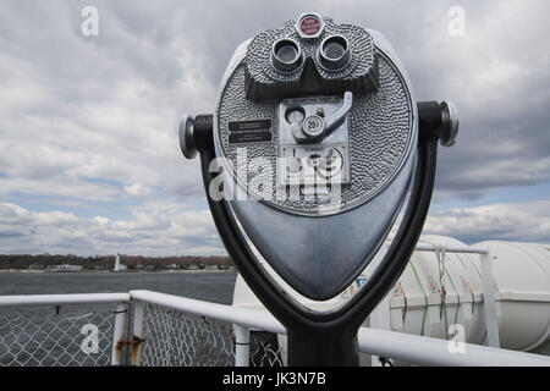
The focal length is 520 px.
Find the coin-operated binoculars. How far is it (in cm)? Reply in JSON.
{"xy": [319, 172], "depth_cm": 88.2}
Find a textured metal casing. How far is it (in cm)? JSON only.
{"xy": [366, 202], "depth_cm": 87.2}
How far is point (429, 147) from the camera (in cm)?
94.2
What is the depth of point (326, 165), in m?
0.884
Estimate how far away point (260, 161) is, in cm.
91.4
